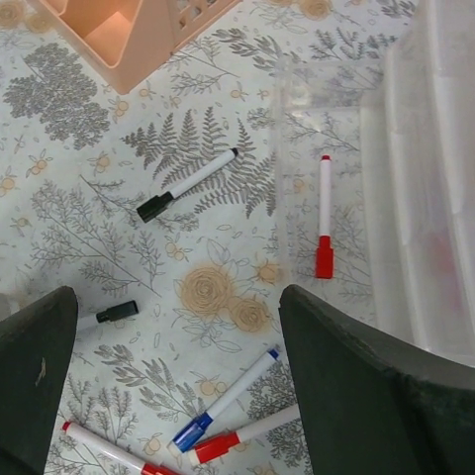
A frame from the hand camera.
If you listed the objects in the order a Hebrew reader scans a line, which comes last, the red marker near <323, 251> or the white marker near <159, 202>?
the white marker
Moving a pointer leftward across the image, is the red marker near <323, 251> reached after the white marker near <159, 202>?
no
